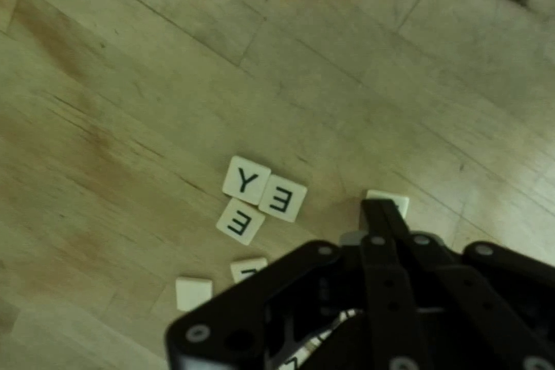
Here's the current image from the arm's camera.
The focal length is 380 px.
**Question:** Judging by the image, how wide do you think the tile at pixel (241, 220) is?
**Answer:** ~0.019 meters

